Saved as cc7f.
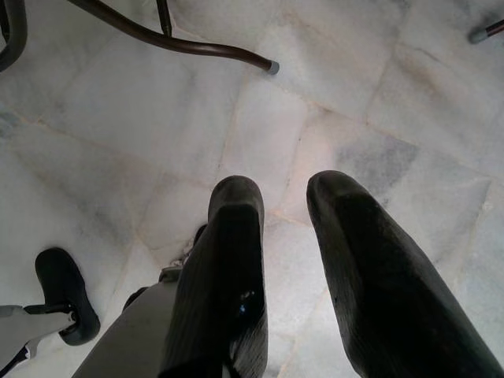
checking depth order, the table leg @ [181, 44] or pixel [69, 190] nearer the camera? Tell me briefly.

The table leg @ [181, 44] is nearer.

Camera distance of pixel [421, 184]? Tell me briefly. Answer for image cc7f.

About 69.0 cm.

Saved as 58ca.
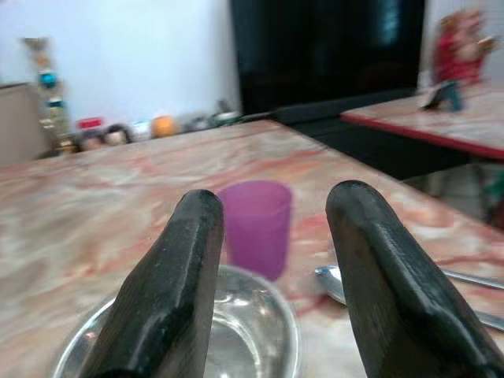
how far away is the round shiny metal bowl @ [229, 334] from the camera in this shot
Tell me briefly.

Approximately 23.1 cm.

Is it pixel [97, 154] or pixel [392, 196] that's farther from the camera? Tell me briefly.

Pixel [97, 154] is the more distant one.

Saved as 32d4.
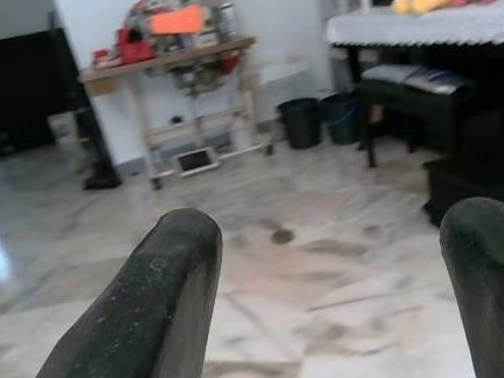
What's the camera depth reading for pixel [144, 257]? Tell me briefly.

7.8 cm from the camera.

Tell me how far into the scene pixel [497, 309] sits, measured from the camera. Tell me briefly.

Somewhere near 7.2 cm.

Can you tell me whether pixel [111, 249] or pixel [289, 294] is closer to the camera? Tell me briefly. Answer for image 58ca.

Pixel [289, 294] is closer.

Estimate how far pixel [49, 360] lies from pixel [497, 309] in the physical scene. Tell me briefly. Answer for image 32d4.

They're about 6.7 cm apart.

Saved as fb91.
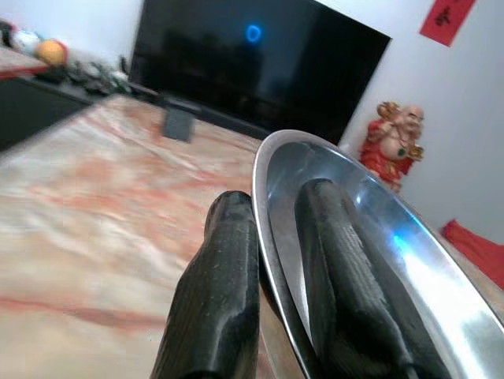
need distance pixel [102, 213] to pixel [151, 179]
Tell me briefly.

~13.1 cm

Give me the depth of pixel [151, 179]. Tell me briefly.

Roughly 50.4 cm from the viewpoint.

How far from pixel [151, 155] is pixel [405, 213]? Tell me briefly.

Around 47.7 cm, point to point.

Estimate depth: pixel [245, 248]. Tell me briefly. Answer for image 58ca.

It's about 28.2 cm away.

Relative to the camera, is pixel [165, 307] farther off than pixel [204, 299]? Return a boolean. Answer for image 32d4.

False

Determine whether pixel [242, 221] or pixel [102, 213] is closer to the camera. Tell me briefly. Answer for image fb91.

The nearer one is pixel [242, 221].

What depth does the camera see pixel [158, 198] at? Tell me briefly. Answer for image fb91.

45.8 cm or so.

